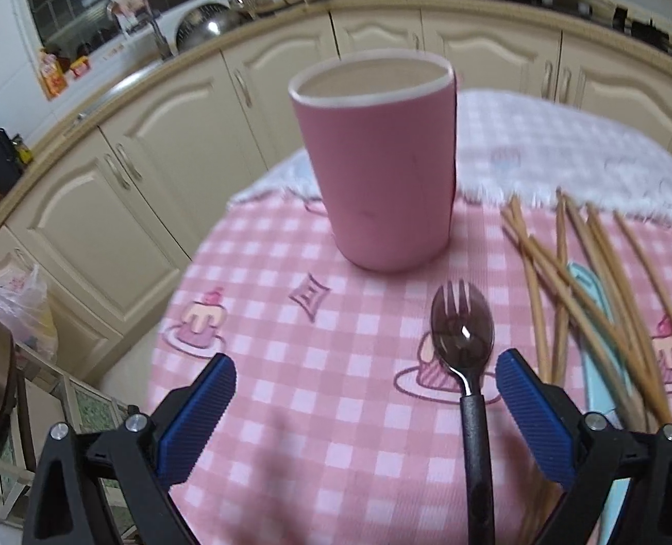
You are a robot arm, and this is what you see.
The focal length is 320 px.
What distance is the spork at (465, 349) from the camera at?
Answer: about 5.5 inches
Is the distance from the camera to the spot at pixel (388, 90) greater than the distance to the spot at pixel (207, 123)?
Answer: no
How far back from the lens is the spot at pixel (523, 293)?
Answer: about 6.3 inches
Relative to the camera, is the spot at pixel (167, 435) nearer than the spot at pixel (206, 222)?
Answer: yes
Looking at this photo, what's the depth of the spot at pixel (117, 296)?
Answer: about 37.3 inches
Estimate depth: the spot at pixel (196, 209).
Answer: about 39.7 inches
